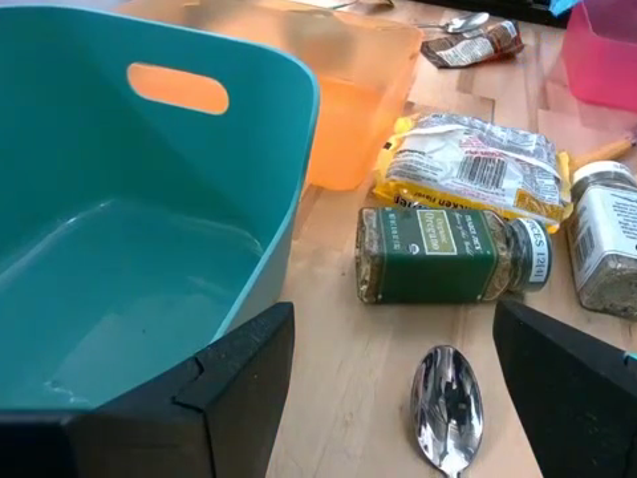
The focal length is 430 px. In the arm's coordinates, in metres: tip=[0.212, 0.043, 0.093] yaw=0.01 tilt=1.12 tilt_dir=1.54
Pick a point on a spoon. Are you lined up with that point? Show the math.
Spoon: at (446, 401)
Going straight down, the gripper lands at: (361, 465)
Offset right in the picture ≈ 0.039 m
Offset up in the picture ≈ 0.024 m
Picture right, in the arm's axes = (cos(yaw), sin(yaw)) = (cos(0.01), sin(0.01)) = (1.000, 0.010)
Picture up, in the arm's axes = (-sin(yaw), cos(yaw)) = (-0.010, 1.000)
Move = offset right * picture right + offset up * picture up = 0.039 * (1.000, 0.010) + 0.024 * (-0.010, 1.000) = (0.039, 0.024) m
New position = tip + move = (0.212, 0.043) + (0.039, 0.024) = (0.251, 0.067) m
Length of the move = sqrt(0.039^2 + 0.024^2) = 0.046 m
Lined up (within 0.02 m)? 0.046 >= 0.02, so no
